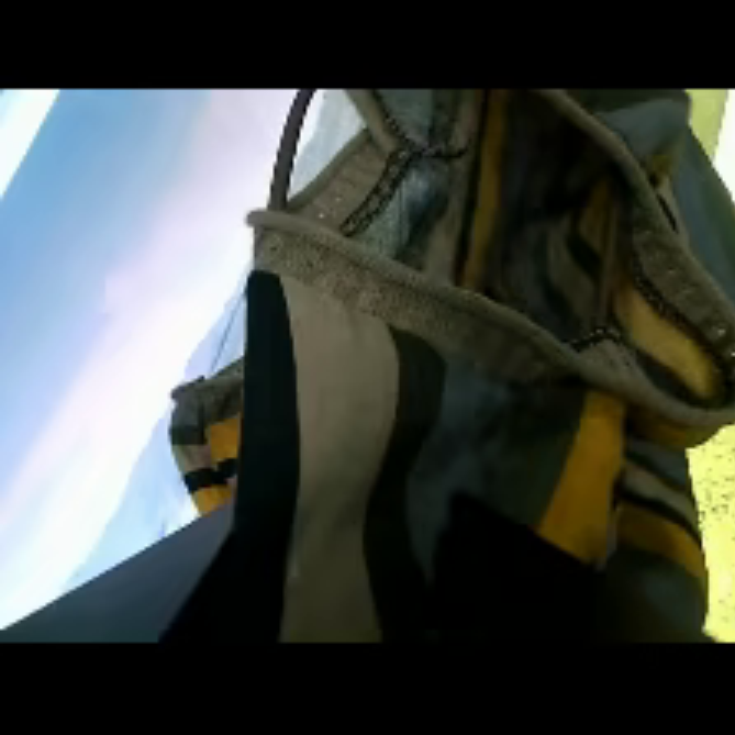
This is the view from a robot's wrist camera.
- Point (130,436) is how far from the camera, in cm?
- 56.6 centimetres from the camera.
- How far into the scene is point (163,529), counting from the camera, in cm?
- I'd estimate 53.0 centimetres.
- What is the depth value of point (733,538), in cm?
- Its depth is about 44.7 centimetres.
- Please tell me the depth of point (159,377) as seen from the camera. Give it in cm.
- Depth: 58.3 centimetres.
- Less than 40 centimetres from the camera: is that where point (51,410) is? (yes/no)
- No
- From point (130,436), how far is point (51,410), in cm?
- approx 7.1 centimetres
